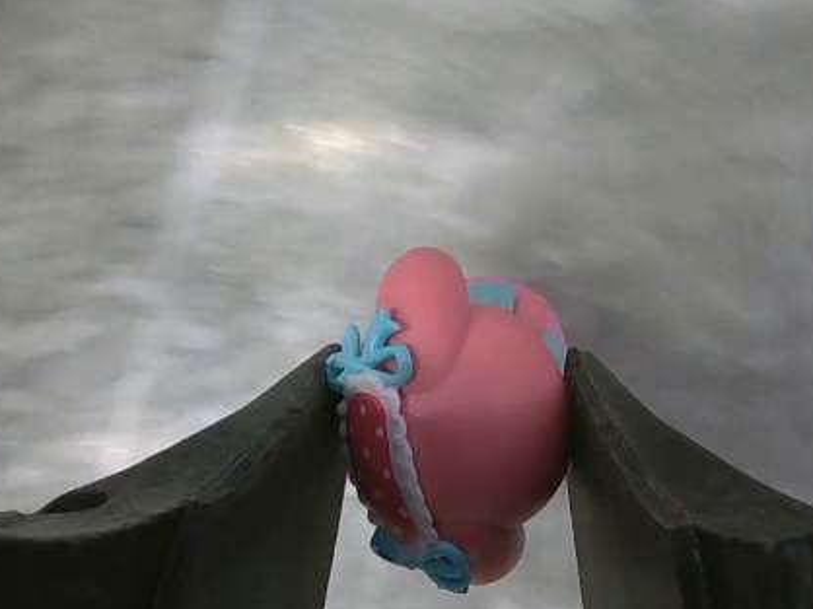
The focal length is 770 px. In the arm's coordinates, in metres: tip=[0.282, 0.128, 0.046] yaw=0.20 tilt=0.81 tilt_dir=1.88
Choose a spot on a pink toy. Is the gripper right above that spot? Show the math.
Pink toy: pixel (454, 407)
Going straight down, the gripper lands at: (456, 366)
Offset right in the image ≈ 0.005 m
Offset up in the image ≈ -0.001 m
Image right, in the arm's axes = (cos(yaw), sin(yaw)) = (cos(0.20), sin(0.20)) = (0.980, 0.199)
Image up, in the arm's axes = (-sin(yaw), cos(yaw)) = (-0.199, 0.980)
Move = offset right × image right + offset up × image up = 0.005 × (0.980, 0.199) + (-0.001) × (-0.199, 0.980) = (0.005, 0.000) m
New position = tip + move = (0.282, 0.128) + (0.005, 0.000) = (0.287, 0.128) m
Distance to move = √(0.005² + 0.000²) = 0.005 m
Lined up (within 0.02 m)? 0.005 < 0.02, so yes
